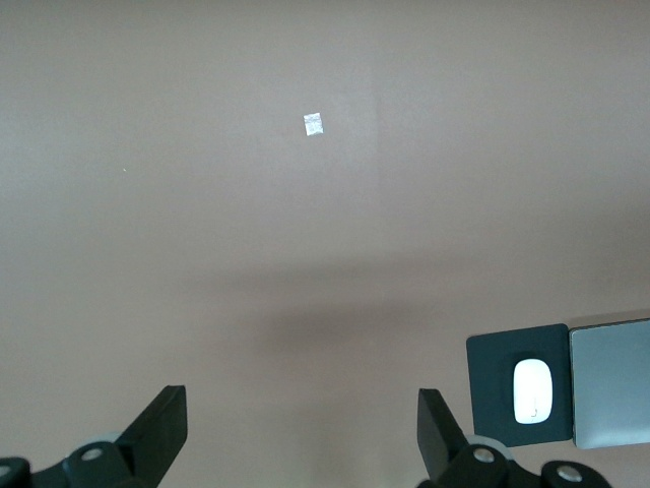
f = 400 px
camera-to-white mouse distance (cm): 62
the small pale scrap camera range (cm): 58
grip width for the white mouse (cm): 6
